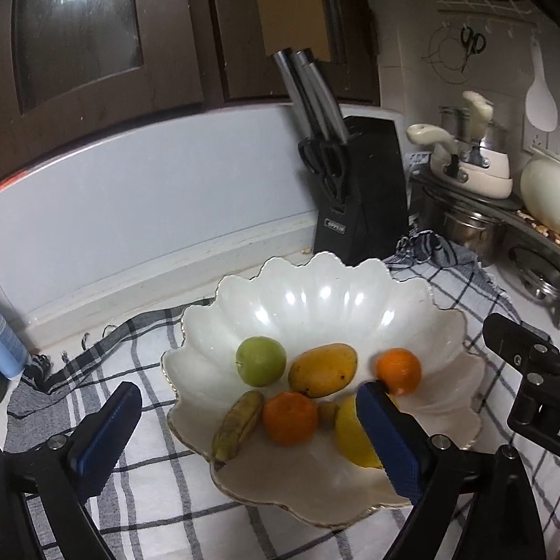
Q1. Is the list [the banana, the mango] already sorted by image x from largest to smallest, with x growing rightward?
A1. no

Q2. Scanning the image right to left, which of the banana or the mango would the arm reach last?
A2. the banana

